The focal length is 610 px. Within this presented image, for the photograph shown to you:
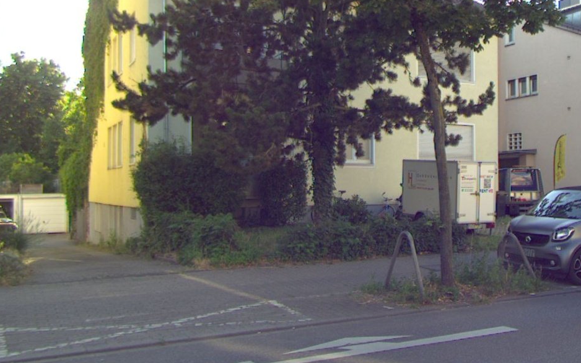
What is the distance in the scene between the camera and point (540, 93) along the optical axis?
2795 cm

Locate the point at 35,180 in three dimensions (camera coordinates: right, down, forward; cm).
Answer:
(-1562, -7, 3970)

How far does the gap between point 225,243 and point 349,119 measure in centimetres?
329

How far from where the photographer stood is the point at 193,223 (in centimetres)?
1250

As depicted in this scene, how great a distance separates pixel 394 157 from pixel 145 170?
9418mm

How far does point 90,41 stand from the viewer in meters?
26.5

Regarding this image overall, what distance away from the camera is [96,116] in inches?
1049

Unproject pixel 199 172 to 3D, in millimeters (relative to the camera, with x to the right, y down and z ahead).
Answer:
(-2260, -227, 15652)

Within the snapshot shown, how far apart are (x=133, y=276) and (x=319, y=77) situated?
653 cm

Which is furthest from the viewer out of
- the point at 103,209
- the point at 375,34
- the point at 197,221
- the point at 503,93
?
the point at 503,93

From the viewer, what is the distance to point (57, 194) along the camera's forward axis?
3950cm

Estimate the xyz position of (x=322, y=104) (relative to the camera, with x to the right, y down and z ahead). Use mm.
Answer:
(781, -1742, 14477)

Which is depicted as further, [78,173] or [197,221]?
[78,173]

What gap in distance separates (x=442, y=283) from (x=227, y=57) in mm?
7805

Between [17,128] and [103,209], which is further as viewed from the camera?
[17,128]

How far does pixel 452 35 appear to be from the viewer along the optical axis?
9960 millimetres

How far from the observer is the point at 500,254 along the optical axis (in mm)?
10147

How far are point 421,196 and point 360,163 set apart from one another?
4738mm

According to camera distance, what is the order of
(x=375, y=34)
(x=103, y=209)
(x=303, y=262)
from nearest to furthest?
1. (x=375, y=34)
2. (x=303, y=262)
3. (x=103, y=209)

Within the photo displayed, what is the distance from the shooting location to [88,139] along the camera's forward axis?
95.4ft

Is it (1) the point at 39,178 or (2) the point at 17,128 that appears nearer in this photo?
(1) the point at 39,178

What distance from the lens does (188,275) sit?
10064 millimetres

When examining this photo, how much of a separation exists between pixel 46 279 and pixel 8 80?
61753 mm
